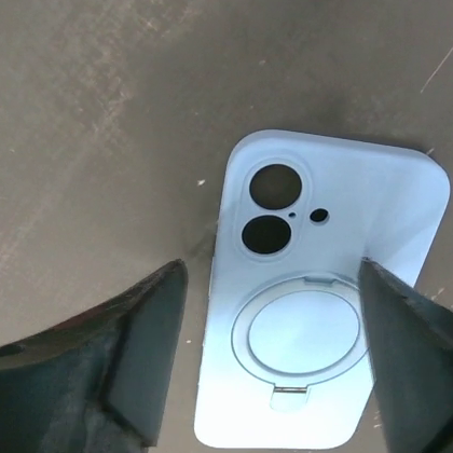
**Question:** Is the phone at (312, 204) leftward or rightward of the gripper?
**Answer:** right

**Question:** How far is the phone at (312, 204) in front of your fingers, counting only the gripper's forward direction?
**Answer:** around 1.2 cm

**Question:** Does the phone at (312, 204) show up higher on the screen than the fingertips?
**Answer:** yes

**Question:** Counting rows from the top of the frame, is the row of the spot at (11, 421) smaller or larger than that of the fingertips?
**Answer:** larger

